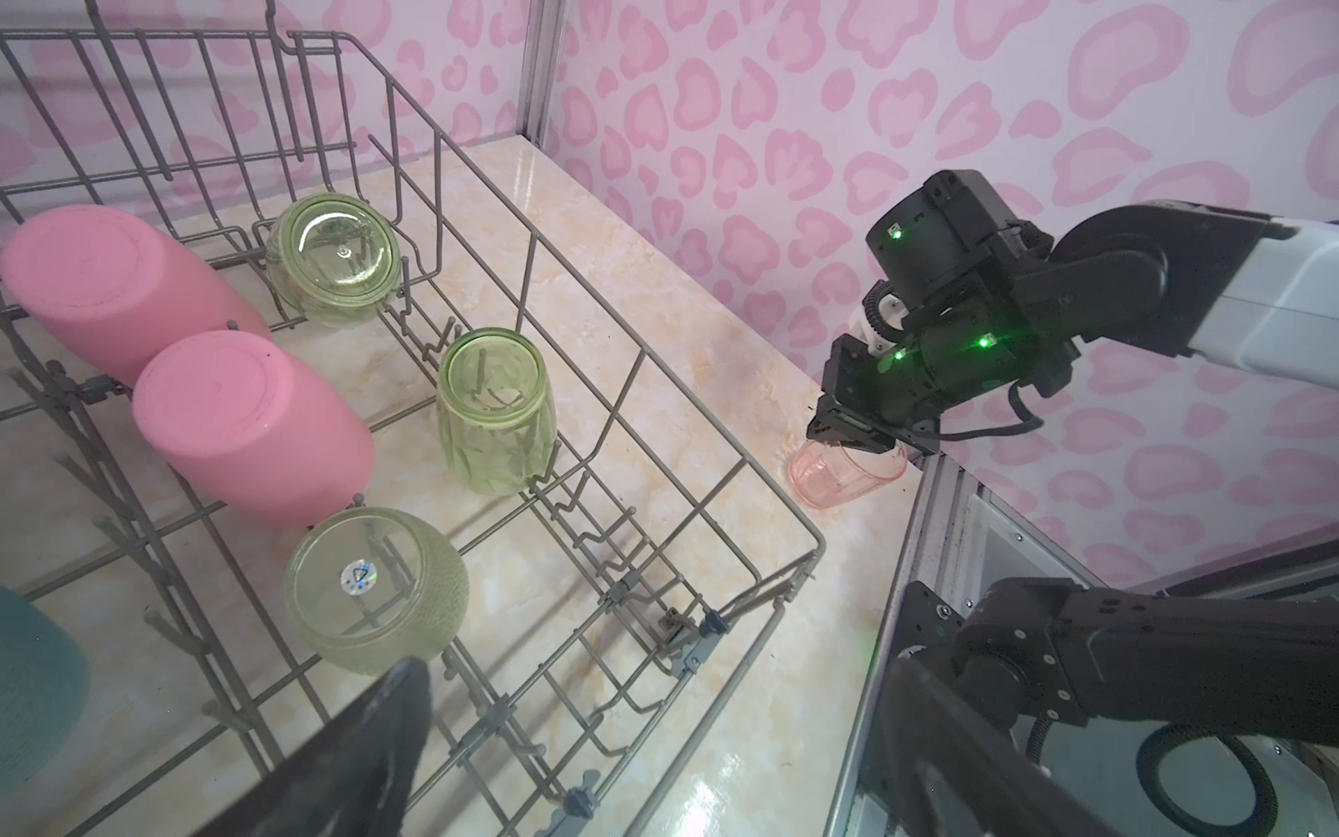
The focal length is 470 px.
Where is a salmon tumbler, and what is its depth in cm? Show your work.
Pixel: (834, 478)
Edges: (785, 474), (898, 479)
Size in pixels = √((898 - 785)² + (479 - 474)²) = 113 px
Actual size ≈ 11.0 cm
Depth = focal length × actual size / size in pixels = 470 × 11.0 / 113 = 45.8 cm
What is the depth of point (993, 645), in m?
0.315
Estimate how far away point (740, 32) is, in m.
0.524
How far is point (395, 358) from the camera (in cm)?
41.4
